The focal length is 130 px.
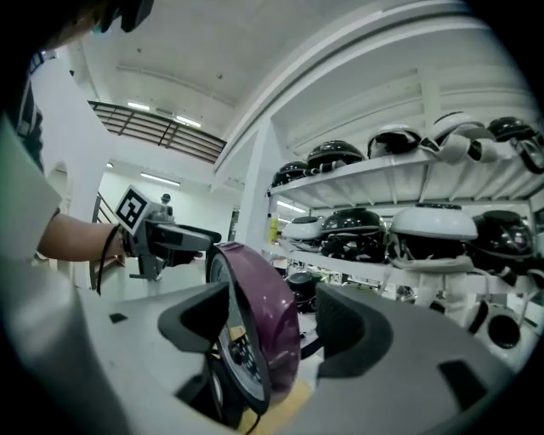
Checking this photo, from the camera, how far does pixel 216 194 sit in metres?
4.374

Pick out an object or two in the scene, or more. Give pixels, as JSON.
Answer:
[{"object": "lid", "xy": [265, 310]}]

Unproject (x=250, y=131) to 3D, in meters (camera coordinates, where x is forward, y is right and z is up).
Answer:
(1.486, -0.286, 1.151)

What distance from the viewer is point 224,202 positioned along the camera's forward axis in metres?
4.541

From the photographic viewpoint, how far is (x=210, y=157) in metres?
3.191

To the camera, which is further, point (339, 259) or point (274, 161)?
point (274, 161)

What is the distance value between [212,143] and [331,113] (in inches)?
130.00

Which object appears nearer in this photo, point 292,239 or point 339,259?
point 339,259

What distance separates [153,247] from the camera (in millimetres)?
174

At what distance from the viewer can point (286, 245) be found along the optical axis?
0.706m

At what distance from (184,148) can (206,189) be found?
5.384ft

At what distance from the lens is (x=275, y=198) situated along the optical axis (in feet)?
3.281

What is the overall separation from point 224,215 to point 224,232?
621mm

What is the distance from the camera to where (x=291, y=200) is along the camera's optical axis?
3.622ft

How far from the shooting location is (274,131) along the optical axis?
1109 mm

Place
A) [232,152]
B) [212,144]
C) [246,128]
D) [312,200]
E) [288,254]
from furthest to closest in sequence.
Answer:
1. [212,144]
2. [232,152]
3. [246,128]
4. [312,200]
5. [288,254]

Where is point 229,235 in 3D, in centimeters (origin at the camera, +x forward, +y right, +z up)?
(476.4, -164.8, -64.8)

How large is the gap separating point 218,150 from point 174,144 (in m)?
1.235
